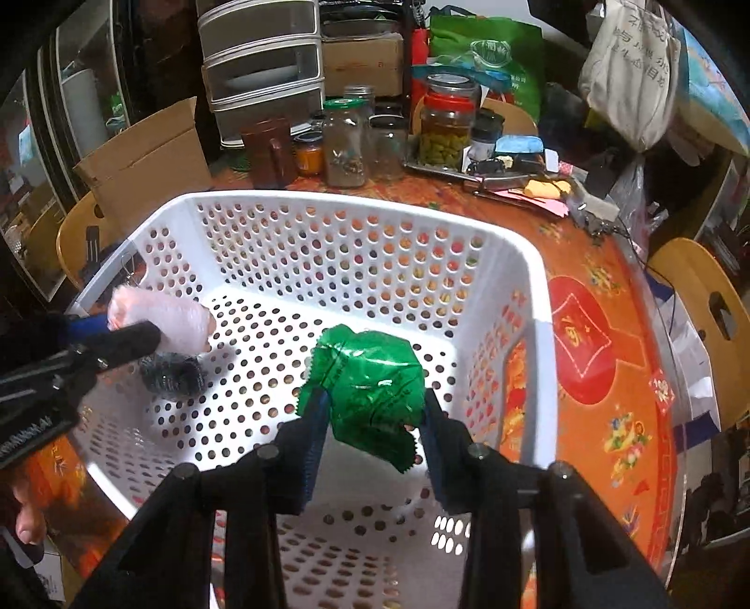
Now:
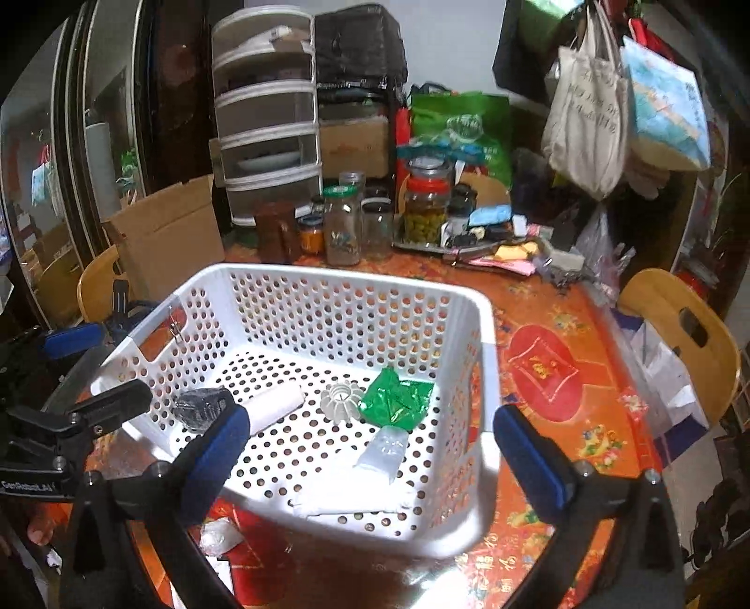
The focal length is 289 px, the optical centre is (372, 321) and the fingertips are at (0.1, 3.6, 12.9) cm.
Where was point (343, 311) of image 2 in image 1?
[336, 248]
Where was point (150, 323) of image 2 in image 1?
[101, 278]
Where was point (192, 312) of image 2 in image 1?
[153, 257]
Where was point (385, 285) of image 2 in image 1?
[394, 215]
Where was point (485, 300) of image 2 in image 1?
[536, 255]
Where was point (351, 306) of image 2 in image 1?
[347, 241]
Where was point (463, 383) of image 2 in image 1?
[493, 360]
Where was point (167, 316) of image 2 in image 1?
[120, 268]
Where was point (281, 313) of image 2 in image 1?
[260, 249]
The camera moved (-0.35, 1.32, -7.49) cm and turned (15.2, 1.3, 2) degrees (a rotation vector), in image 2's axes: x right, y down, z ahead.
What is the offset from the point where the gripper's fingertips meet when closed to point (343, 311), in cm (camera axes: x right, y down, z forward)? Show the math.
Match in image 1: (336, 248)
Lens distortion: too large to triangulate
Depth by eye ~ 30.0 cm
Right of the camera = (x - centre x) * depth / focal length = (343 - 372) * 30.0 / 289 = -3.0 cm
Down from the camera = (y - centre y) * depth / focal length = (311 - 321) * 30.0 / 289 = -1.0 cm
From the fingertips = (right, down, depth) - fingertips = (-3.0, -1.0, 30.0) - (0.1, 3.6, 12.9) = (-3.1, -4.6, 17.1) cm
Between the fingers? no
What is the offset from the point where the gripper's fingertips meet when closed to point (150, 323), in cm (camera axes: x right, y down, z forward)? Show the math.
Match in image 1: (101, 278)
Lens distortion: too large to triangulate
Depth by eye ~ 22.7 cm
Right of the camera ~ -22.4 cm
Down from the camera ~ 0.2 cm
From the fingertips = (right, down, depth) - fingertips = (-22.4, 0.2, 22.7) - (0.1, 3.6, 12.9) = (-22.5, -3.4, 9.8) cm
Between the fingers? no
